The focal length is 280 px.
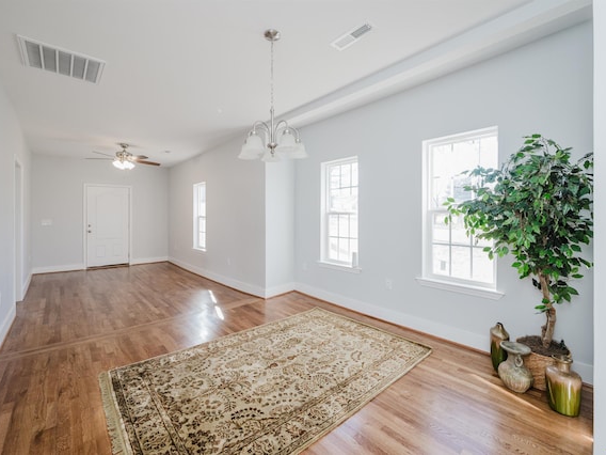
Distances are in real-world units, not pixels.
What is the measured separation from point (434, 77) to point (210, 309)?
4.06 m

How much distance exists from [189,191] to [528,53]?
260 inches

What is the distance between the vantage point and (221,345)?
2885 millimetres

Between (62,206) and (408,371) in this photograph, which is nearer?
(408,371)

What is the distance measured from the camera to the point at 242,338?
10.0ft

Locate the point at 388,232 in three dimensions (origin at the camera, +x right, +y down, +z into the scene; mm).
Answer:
(1075, 60, 3547)

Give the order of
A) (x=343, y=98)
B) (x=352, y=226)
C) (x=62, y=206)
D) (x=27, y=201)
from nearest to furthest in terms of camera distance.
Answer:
(x=343, y=98)
(x=352, y=226)
(x=27, y=201)
(x=62, y=206)

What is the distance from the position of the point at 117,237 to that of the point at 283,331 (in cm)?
636

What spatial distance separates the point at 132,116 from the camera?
4.05m

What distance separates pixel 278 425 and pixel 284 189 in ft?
11.7

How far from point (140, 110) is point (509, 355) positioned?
5.00m

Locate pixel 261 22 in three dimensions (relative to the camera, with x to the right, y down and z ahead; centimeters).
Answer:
(-33, -161, 218)

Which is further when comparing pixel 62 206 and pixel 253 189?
pixel 62 206

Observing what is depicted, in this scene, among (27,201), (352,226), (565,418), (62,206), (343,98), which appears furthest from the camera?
(62,206)

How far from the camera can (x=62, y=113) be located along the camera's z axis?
3.87 m

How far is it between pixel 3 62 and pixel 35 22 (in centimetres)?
95

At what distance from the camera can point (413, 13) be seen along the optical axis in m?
2.13

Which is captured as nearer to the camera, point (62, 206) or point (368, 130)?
point (368, 130)

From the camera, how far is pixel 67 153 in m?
6.17

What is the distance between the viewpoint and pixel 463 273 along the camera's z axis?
9.89 feet

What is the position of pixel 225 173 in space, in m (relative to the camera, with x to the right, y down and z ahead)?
(-1.54, -1.07, 5.46)

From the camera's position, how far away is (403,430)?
1.78 meters

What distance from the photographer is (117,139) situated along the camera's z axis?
17.0ft
